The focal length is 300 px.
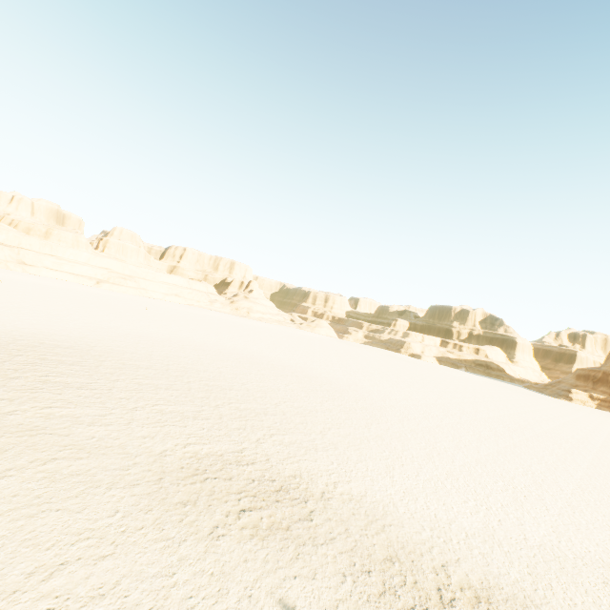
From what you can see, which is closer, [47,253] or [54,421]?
[54,421]

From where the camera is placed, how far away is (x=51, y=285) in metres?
55.5

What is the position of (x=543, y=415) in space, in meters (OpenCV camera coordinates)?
(30.55, 14.09, 39.03)

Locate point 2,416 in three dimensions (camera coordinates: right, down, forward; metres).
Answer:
(-9.57, 3.51, 9.64)

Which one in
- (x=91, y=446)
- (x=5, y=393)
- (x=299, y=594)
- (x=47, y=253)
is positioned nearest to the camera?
(x=299, y=594)

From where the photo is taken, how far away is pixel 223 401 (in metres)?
15.8

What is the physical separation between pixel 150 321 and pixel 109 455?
33.4 m

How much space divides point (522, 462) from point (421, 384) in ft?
76.7

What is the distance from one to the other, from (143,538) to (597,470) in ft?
86.1

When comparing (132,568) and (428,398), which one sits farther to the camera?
(428,398)

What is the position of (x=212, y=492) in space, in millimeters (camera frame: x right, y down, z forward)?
(-2545, 5128, 8352)

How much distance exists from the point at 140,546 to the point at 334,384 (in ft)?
71.1

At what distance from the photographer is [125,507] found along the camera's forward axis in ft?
23.2

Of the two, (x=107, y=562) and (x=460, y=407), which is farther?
(x=460, y=407)

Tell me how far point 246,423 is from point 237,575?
771 centimetres

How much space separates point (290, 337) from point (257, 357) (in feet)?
112

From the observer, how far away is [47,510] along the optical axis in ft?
21.3

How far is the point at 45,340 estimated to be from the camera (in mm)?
19188

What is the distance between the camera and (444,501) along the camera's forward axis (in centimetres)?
1084

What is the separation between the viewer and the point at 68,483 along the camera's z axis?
291 inches

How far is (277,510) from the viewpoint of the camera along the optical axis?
824 cm

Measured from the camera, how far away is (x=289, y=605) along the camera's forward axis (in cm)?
564

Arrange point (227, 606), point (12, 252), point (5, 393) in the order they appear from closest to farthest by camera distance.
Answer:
point (227, 606) < point (5, 393) < point (12, 252)
